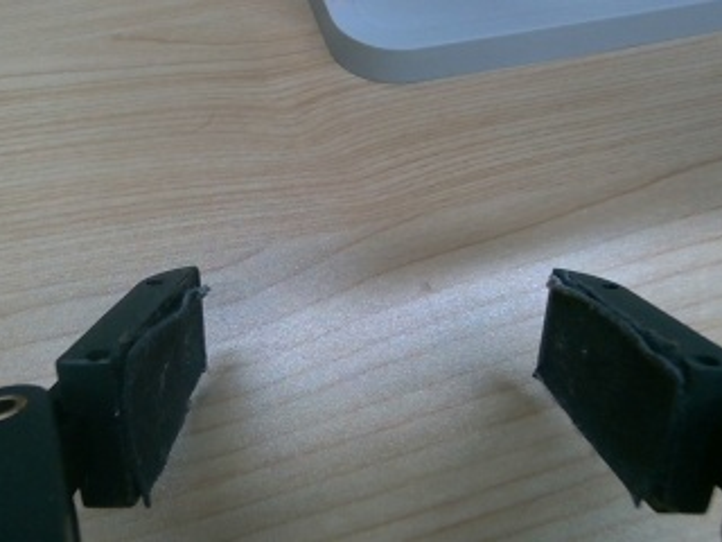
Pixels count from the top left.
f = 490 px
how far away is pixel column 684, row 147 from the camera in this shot 15.1 centimetres
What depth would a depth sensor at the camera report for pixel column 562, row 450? 10.6 centimetres
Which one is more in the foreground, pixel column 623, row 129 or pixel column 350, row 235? Pixel column 350, row 235
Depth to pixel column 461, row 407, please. 10.8 centimetres
